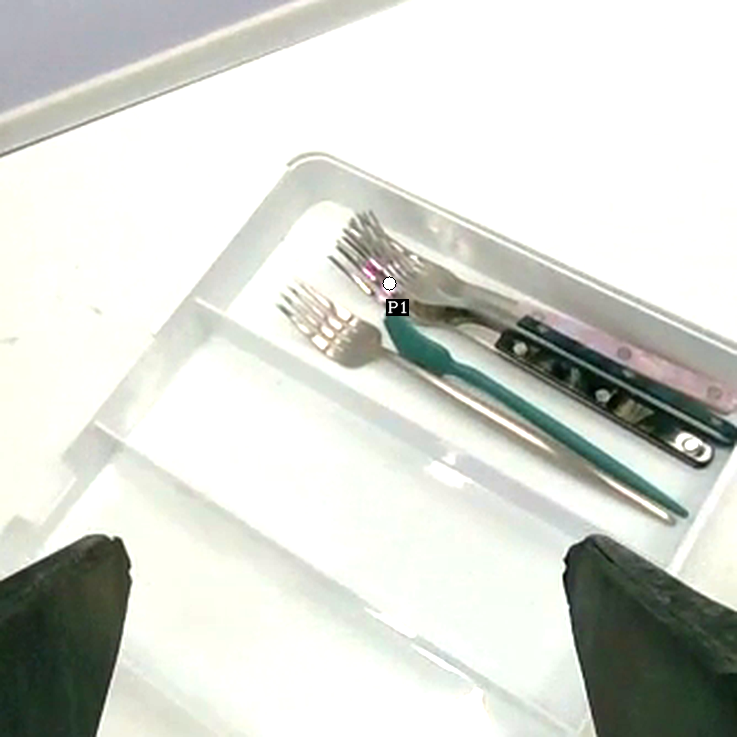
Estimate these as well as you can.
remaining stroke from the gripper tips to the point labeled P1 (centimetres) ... 27.0
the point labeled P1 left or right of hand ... right
